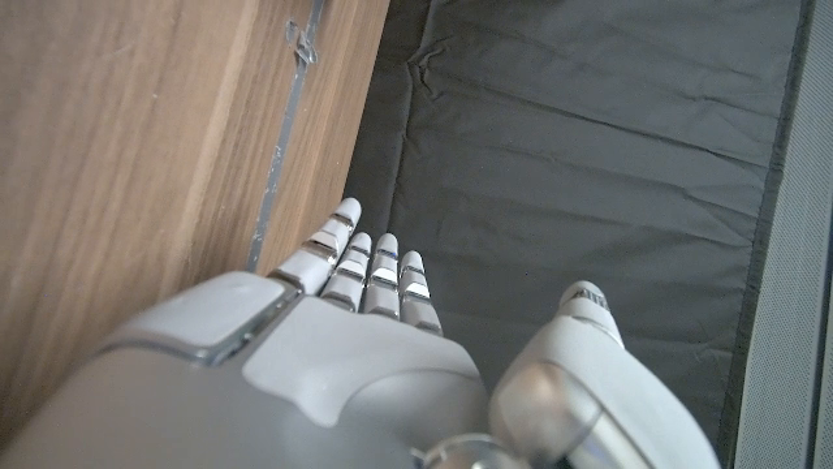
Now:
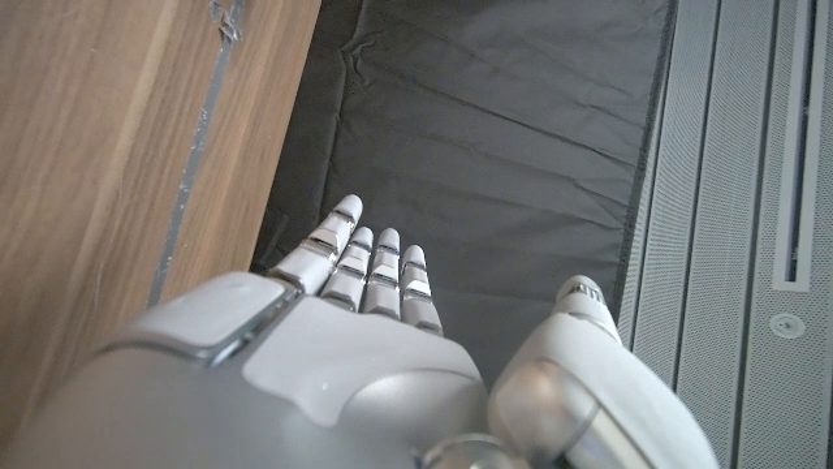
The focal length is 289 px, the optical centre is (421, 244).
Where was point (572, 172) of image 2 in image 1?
[679, 180]
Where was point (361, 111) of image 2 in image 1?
[428, 126]
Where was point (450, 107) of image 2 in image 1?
[528, 113]
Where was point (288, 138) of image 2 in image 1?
[353, 161]
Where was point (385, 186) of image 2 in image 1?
[455, 207]
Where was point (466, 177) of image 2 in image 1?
[547, 193]
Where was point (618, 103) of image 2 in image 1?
[742, 90]
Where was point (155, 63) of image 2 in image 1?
[228, 101]
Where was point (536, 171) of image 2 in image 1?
[634, 181]
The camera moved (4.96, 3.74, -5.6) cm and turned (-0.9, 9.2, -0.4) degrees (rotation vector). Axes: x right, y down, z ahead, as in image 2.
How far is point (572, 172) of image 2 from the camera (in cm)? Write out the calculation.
Same point in image 1: (679, 180)
Lens distortion: small
Corrected for the turn = (679, 180) rotated by (0.9, -9.2, 0.4) degrees = (607, 184)
Parallax in x = 607 − 572 = 35 px
Pixels from centre = 607 − 421 = 186 px
Depth = (focal length × move right − pixels from centre × move ahead) ÷ parallax = (289 × 4.96 − 186 × (-5.6)) ÷ 35 = (1433.44 − (-1041.6)) ÷ 35 = 2475.04 ÷ 35 = 70.7 cm
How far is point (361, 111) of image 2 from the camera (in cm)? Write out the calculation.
Same point in image 1: (428, 126)
Lens distortion: small, but non-square pixels can throw off triangulation
Depth by eye ≈ 56.5 cm
